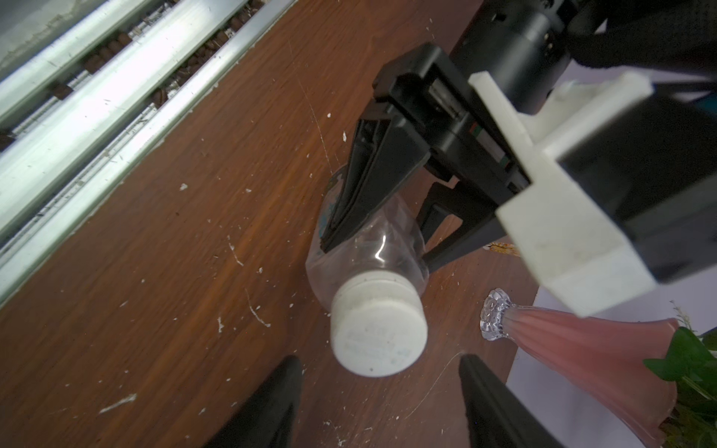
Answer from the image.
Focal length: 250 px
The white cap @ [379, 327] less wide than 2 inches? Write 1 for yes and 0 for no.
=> 1
